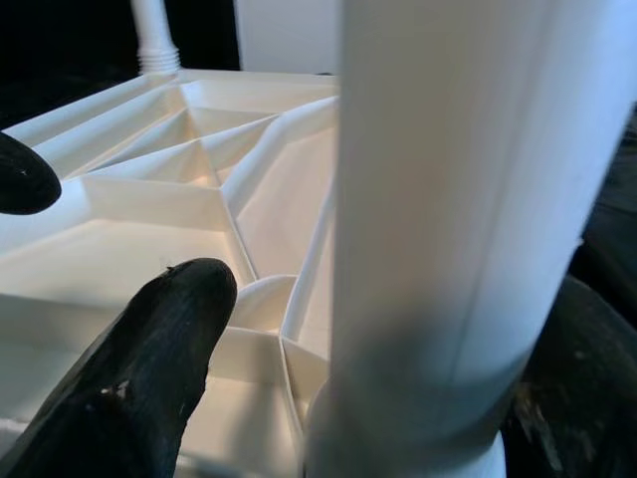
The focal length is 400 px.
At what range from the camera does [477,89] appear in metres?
0.046

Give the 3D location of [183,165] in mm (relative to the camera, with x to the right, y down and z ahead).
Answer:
(-104, -52, 305)

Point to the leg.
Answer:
[468, 198]

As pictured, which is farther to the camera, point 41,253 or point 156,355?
point 41,253

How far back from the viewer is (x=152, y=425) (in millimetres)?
60

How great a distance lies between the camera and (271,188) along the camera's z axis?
293 millimetres

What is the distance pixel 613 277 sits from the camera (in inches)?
9.55

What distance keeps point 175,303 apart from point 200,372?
1.4 centimetres

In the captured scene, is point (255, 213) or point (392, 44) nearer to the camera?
point (392, 44)

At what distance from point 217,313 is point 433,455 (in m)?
0.048

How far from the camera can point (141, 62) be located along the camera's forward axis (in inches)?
20.54

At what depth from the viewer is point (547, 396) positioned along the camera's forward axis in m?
0.063

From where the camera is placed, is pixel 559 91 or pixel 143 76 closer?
pixel 559 91

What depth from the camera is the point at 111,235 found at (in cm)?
23.3

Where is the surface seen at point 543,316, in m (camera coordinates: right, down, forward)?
(0.035, 0.013, 0.062)

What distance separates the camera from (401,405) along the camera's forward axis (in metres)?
0.063

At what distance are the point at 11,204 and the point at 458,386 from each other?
118mm

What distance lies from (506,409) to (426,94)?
0.174 ft
